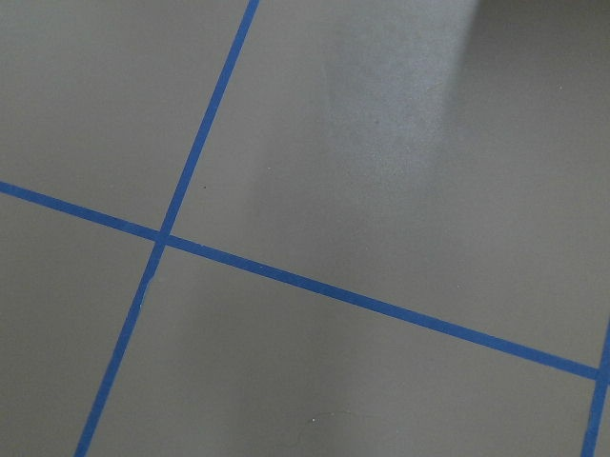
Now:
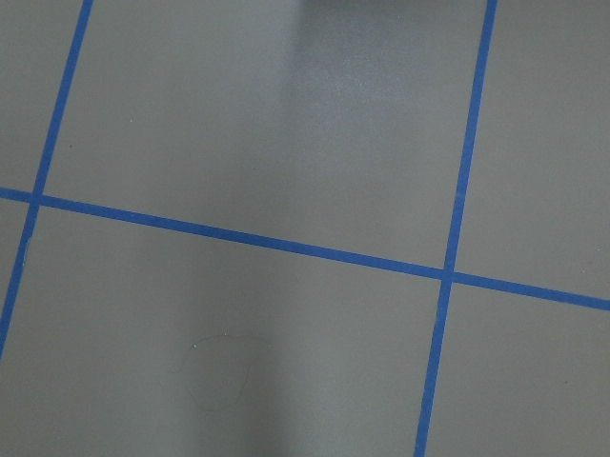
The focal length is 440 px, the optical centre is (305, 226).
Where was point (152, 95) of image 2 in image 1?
[294, 144]
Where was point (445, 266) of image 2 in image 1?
[601, 365]
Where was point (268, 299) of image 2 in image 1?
[397, 377]
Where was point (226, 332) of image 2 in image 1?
[348, 409]
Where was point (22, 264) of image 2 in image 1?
[139, 305]
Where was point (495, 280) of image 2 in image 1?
out of view
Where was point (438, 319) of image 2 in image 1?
[590, 426]
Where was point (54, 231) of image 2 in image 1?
[177, 275]
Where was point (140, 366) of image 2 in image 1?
[251, 434]
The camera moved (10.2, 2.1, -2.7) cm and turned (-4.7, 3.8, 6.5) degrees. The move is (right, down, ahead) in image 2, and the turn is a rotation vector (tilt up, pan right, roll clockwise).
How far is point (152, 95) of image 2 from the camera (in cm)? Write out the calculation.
In image 1: (294, 144)
Lens distortion: small
With the camera's turn undone = (294, 144) rotated by (4.7, -3.8, -6.5) degrees = (253, 109)
Parallax in x = 253 - 152 = 101 px
Pixels from centre = 253 - 305 = -52 px
Depth = (focal length * move right - pixels from centre * move ahead) / parallax = (440 * 10.2 - (-52) * (-2.7)) / 101 = (4488 - 140.4) / 101 = 4347.6 / 101 = 43.0 cm
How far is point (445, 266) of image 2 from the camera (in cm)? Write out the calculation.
In image 1: (601, 365)
Lens distortion: small
With the camera's turn undone = (601, 365) rotated by (4.7, -3.8, -6.5) degrees = (566, 291)
Parallax in x = 566 - 445 = 121 px
Pixels from centre = 566 - 305 = 261 px
Depth = (focal length * move right - pixels from centre * move ahead) / parallax = (440 * 10.2 - 261 * (-2.7)) / 121 = (4488 - (-704.7)) / 121 = 5192.7 / 121 = 42.9 cm
